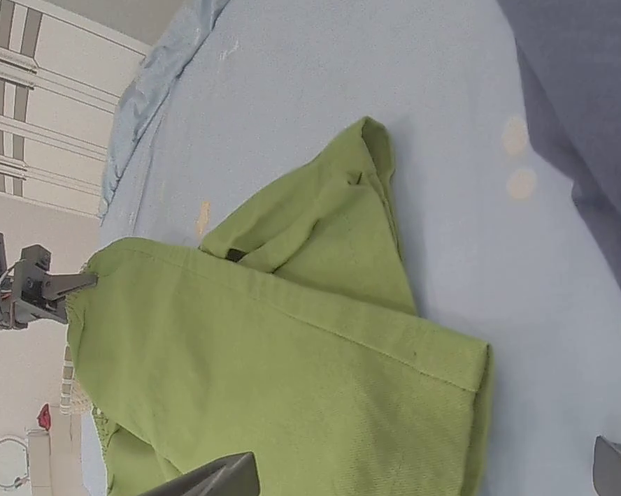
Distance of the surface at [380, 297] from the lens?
around 12.9 centimeters
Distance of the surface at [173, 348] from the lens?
around 24.7 centimeters
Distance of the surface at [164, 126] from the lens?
around 67.4 centimeters
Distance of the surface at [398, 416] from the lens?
around 9.9 centimeters
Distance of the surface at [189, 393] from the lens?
around 22.8 centimeters
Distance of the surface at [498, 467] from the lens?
around 8.5 centimeters
